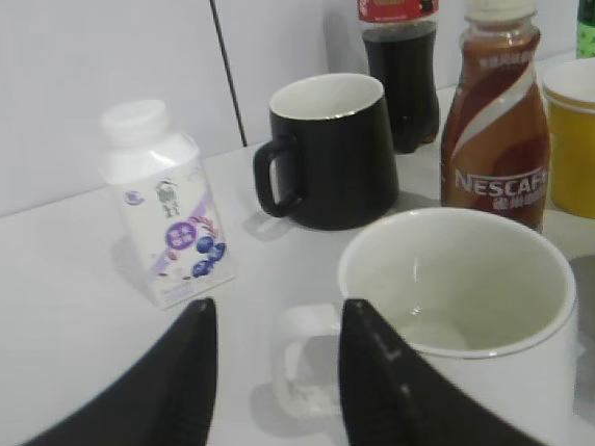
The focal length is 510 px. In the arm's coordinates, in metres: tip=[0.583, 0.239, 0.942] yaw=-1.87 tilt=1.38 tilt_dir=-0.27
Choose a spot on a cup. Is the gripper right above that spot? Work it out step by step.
Cup: at (471, 311)
Spot straight below the gripper: below the image
Gap right in the image ≈ 0.077 m
Gap up in the image ≈ 0.086 m
Image right, in the arm's axes = (cos(yaw), sin(yaw)) = (cos(-1.87), sin(-1.87)) = (-0.295, -0.956)
Image up, in the arm's axes = (-sin(yaw), cos(yaw)) = (0.956, -0.295)
Move = gap right × image right + gap up × image up = 0.077 × (-0.295, -0.956) + 0.086 × (0.956, -0.295) = (0.060, -0.099) m
Target = tip + move = (0.583, 0.239) + (0.060, -0.099) = (0.643, 0.140) m
Length of the move = √(0.060² + (-0.099)²) = 0.116 m
Lined up (within 0.02 m)? 0.116 ≥ 0.02, so no
